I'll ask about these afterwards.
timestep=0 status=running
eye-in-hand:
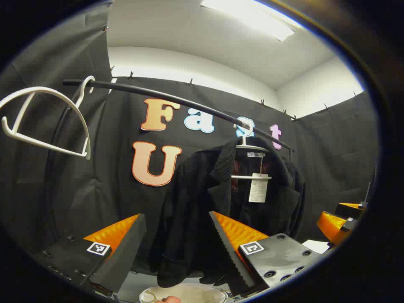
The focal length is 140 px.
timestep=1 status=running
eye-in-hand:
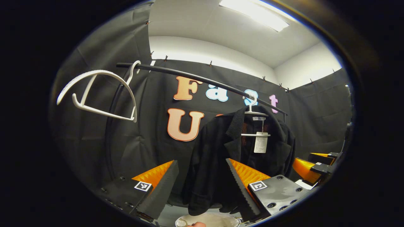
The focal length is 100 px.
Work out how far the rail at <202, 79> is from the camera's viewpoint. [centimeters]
32.3 cm

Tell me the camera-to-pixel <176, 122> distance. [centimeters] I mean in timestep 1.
91.3 cm

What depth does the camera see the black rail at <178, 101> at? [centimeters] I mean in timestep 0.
31.0 cm

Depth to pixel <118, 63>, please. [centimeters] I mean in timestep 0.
117.5 cm

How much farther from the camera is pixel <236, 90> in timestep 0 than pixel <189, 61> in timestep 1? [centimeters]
73.3 cm

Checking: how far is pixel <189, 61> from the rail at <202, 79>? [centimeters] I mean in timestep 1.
101.0 cm

